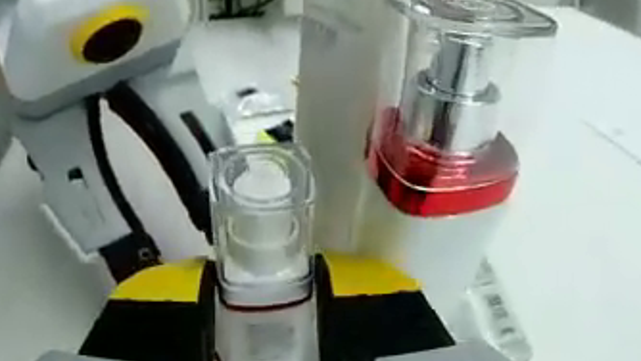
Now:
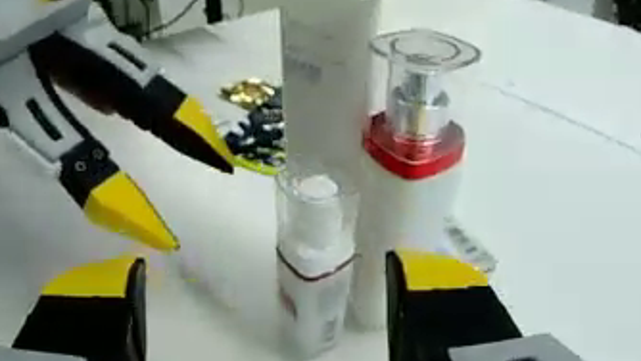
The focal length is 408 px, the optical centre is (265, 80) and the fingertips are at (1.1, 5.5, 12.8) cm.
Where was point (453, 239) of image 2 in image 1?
[489, 311]
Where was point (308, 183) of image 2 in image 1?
[248, 177]
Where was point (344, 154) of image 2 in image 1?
[345, 165]
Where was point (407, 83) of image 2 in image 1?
[439, 63]
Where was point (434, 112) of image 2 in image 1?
[473, 111]
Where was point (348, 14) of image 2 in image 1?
out of view
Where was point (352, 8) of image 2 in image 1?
out of view
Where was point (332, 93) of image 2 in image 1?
[347, 72]
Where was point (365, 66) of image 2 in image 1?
[386, 31]
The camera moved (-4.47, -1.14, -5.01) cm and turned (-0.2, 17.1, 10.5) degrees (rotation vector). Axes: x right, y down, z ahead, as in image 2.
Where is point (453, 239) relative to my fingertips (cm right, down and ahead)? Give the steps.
Same point in image 1: (489, 311)
Lens distortion: too large to triangulate
Estimated depth ≈ 22.7 cm
Right of the camera ≈ 12.0 cm
Down from the camera ≈ 10.2 cm
Offset = (right, down, depth) - fingertips = (12.0, 10.2, 22.7) - (1.1, 5.5, 12.8) = (10.9, 4.7, 9.9) cm
Between the fingers? no
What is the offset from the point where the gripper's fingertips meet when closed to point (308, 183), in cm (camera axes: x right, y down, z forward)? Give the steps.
Same point in image 1: (248, 177)
Lens distortion: small
With the camera's turn undone = (248, 177) rotated by (0.2, -17.1, -10.5) degrees = (141, 194)
Shift in x = 141 - 308 = -167 px
Pixels from centre = 141 - 265 = -124 px
Depth = (focal length * move right - pixels from centre * move ahead) / shift = (408 * (-4.47) - (-124) * (-5.01)) / (-167) = (-1823.76 - 621.24) / (-167) = -2445 / (-167) = 14.6 cm
Right of the camera = (x - centre x) * depth / focal length = (308 - 265) * 14.6 / 408 = 1.5 cm
Down from the camera = (y - centre y) * depth / focal length = (183 - 80) * 14.6 / 408 = 3.7 cm
Offset = (right, down, depth) - fingertips = (1.5, 3.7, 14.6) - (1.1, 5.5, 12.8) = (0.4, -1.8, 1.8) cm
Between the fingers? no
